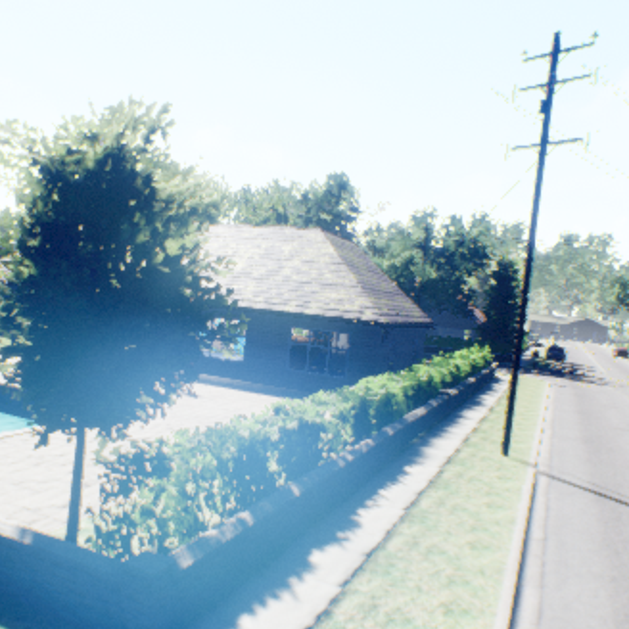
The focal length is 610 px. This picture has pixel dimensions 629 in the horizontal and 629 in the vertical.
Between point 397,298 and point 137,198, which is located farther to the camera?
point 397,298

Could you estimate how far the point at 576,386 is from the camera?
1727 inches

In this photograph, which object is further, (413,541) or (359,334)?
(359,334)

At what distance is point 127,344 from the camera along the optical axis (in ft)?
26.6

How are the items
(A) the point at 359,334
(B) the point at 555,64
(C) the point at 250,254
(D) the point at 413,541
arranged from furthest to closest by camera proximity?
(C) the point at 250,254
(A) the point at 359,334
(B) the point at 555,64
(D) the point at 413,541

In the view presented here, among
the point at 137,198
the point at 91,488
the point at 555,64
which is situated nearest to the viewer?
the point at 137,198

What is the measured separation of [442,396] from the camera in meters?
24.6

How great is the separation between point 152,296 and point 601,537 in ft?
33.9

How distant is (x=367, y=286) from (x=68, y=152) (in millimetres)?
22319

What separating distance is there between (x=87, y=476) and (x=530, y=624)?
838cm

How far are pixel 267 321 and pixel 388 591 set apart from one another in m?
20.0

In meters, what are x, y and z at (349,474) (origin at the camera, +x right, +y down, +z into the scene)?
(0.70, 3.46, 13.29)

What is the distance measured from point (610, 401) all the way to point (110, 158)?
3515 cm

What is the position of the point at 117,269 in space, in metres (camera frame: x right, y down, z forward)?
(-2.59, -0.58, 7.79)

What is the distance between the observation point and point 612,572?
10891mm

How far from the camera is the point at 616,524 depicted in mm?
13645

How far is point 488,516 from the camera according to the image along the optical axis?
12641mm

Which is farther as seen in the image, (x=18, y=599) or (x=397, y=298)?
(x=397, y=298)

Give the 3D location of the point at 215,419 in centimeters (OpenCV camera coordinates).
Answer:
(-322, 336, 1926)

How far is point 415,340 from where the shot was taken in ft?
109

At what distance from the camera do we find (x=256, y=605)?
7743 mm

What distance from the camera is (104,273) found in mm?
8281

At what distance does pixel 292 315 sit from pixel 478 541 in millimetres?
16954
